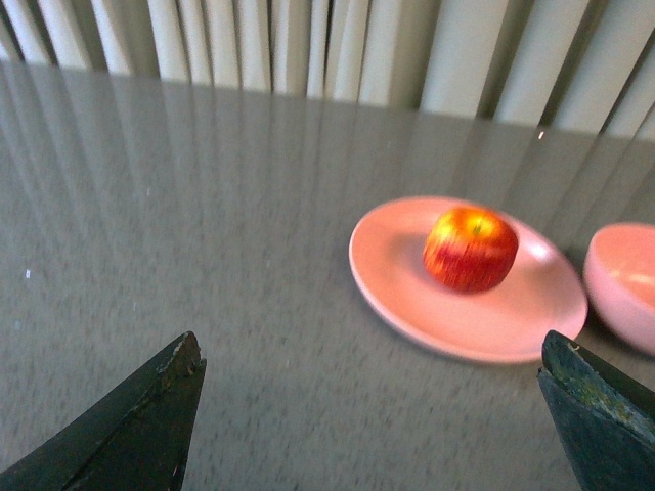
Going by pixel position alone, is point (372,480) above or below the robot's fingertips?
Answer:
Below.
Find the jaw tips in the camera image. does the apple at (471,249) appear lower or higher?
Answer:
Higher.
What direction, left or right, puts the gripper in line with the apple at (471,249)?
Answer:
Right.
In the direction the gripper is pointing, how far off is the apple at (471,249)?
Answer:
18.6cm.
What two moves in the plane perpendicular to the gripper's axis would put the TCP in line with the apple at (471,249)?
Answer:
9.9cm to the right and 8.1cm down.
